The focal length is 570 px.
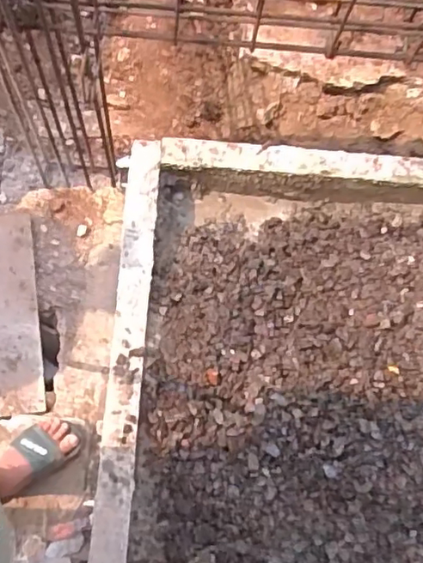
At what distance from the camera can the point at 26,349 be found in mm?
1398

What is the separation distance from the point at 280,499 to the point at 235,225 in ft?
2.14

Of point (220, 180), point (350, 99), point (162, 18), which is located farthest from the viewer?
point (350, 99)

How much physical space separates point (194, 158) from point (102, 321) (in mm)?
458

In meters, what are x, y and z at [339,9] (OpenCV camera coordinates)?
(0.269, -0.592, 1.310)

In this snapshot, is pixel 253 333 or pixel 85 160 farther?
pixel 85 160

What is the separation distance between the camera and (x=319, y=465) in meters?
1.18

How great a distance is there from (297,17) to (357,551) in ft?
3.71

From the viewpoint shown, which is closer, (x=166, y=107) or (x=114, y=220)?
(x=114, y=220)

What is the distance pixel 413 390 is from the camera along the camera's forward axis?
1.30m

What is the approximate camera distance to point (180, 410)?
1.18 meters

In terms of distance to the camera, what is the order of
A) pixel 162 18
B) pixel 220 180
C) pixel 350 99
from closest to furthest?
pixel 162 18
pixel 220 180
pixel 350 99

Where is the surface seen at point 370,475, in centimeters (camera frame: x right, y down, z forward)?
(31.6, 39.8, 119.9)

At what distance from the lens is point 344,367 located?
1281 millimetres

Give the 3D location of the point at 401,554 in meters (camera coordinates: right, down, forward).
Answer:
(0.366, 0.540, 1.156)

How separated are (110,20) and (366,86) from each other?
85.9cm

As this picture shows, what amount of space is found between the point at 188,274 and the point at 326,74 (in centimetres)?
84.6

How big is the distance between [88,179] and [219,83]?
20.46 inches

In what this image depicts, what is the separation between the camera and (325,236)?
143.4 cm

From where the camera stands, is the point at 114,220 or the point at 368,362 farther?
the point at 114,220

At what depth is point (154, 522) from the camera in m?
1.12

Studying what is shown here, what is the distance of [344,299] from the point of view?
136.0 cm

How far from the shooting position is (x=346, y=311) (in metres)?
1.34
